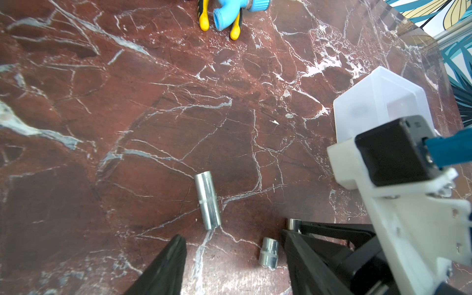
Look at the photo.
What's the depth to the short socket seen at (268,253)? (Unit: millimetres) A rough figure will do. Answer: 162 mm
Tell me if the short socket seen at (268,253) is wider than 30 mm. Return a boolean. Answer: False
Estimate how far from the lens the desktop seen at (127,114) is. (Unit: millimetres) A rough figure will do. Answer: 154 mm
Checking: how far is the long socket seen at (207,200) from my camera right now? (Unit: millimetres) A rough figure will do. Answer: 150 mm
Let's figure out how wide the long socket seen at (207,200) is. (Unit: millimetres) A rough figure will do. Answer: 16 mm
